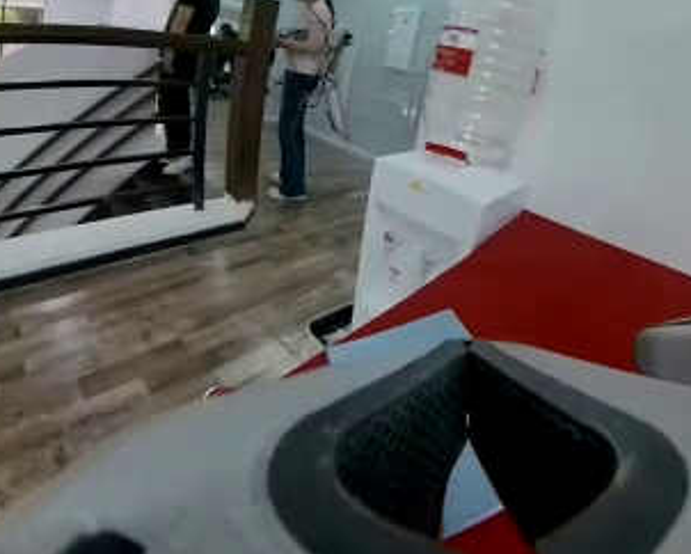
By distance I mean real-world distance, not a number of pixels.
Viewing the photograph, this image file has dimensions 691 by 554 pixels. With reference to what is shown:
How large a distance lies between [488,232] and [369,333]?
0.397m

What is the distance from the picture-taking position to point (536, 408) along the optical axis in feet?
0.234

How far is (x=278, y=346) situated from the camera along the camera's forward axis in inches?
56.15

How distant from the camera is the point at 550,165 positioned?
2.353 feet

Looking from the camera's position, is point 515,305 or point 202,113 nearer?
point 515,305

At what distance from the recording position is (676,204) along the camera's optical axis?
53.0cm

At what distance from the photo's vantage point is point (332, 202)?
263.0 centimetres

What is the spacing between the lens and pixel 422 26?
9.275ft

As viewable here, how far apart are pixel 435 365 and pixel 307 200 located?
2.611 m

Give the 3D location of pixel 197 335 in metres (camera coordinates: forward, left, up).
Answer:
(1.428, 0.573, -0.237)

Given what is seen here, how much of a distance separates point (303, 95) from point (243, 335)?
1618mm

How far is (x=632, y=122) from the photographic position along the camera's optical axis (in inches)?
20.96

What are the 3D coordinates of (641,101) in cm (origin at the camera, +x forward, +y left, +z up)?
(49.8, -63.5, 35.8)

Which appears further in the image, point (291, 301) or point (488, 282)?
point (291, 301)

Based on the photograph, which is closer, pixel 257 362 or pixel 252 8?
pixel 257 362

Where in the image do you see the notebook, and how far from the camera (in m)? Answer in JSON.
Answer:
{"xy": [406, 339], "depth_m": 0.392}

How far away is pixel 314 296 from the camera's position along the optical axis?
5.574 feet

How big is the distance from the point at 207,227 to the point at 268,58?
0.978m
